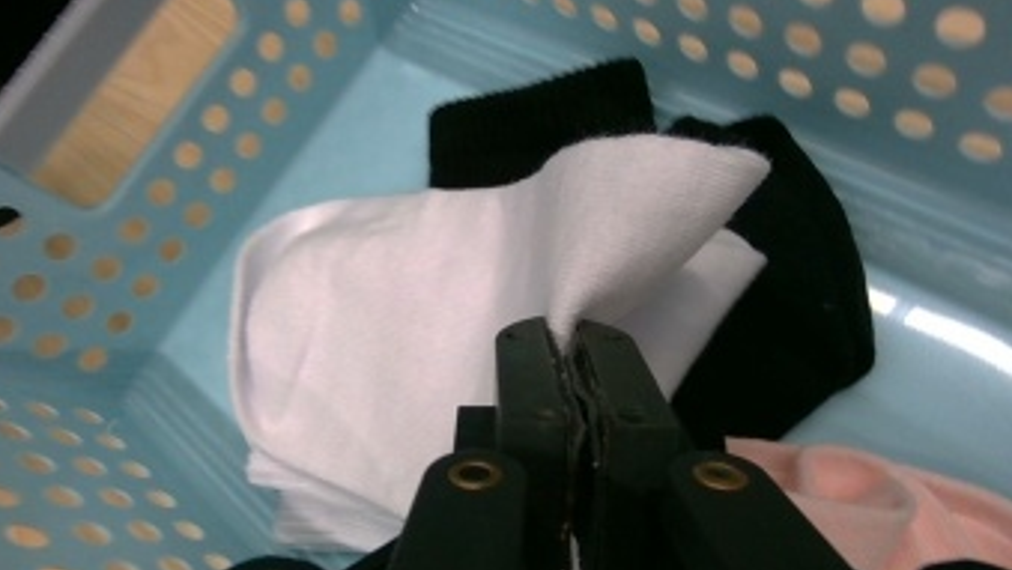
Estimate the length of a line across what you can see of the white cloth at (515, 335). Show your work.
Actual span ≈ 14.0 cm
Edge pixels: (237, 401), (752, 280)
Span in pixels = √((752 − 237)² + (401 − 280)²) = 529 px
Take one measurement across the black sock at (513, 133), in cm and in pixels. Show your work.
Actual span ≈ 6.8 cm
Edge pixels: (430, 155), (649, 98)
Span in pixels = √((649 − 430)² + (155 − 98)²) = 226 px
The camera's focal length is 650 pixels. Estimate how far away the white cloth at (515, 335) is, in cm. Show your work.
Depth = focal length × actual span / span in pixels = 650 × 14.0 / 529 = 17.2 cm
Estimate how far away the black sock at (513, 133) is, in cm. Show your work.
Depth = focal length × actual span / span in pixels = 650 × 6.8 / 226 = 19.6 cm
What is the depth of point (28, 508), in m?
0.152
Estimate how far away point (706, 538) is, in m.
0.060
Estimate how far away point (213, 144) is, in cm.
21.4
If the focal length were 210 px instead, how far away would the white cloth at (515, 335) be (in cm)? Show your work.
Depth = focal length × actual span / span in pixels = 210 × 14.0 / 529 = 5.6 cm
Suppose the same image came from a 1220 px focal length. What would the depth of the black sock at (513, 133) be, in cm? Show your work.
Depth = focal length × actual span / span in pixels = 1220 × 6.8 / 226 = 36.7 cm
